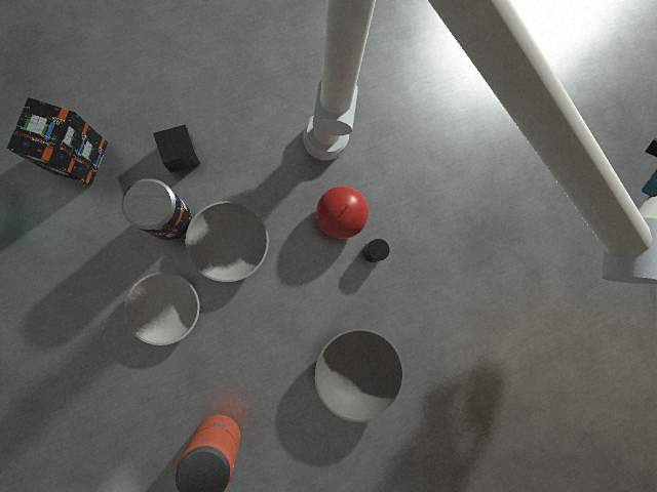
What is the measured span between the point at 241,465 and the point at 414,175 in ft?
1.72

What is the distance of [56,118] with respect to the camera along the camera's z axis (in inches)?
21.86

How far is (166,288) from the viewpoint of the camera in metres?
0.66

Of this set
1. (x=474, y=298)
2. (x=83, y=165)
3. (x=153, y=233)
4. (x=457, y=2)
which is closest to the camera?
(x=457, y=2)

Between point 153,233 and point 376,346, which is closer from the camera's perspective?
point 153,233

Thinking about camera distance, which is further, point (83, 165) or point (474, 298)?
point (474, 298)

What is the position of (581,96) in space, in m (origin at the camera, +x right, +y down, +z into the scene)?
(0.454, -0.268, 0.784)

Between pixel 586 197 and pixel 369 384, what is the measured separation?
1.389 ft

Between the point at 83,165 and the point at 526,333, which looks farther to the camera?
the point at 526,333

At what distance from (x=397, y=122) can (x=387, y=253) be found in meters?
0.23

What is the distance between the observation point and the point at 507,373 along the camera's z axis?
0.71 metres

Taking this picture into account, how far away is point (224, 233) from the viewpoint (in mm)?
675

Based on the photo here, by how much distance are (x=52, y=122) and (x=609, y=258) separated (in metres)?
0.67

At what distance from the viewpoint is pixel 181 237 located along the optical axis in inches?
26.18

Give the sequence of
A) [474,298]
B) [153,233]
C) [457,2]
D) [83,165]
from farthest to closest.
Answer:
1. [474,298]
2. [83,165]
3. [153,233]
4. [457,2]

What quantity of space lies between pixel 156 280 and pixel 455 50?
62.8 centimetres

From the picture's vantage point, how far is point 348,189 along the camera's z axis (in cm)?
64.7

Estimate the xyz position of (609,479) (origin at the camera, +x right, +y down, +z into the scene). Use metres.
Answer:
(0.457, 0.380, 0.711)

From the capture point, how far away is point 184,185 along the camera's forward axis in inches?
26.75

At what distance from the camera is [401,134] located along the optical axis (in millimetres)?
733

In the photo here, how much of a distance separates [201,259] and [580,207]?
1.625 ft

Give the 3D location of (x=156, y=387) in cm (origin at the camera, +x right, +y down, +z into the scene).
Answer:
(-25.3, 20.9, 64.2)

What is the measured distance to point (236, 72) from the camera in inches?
27.95
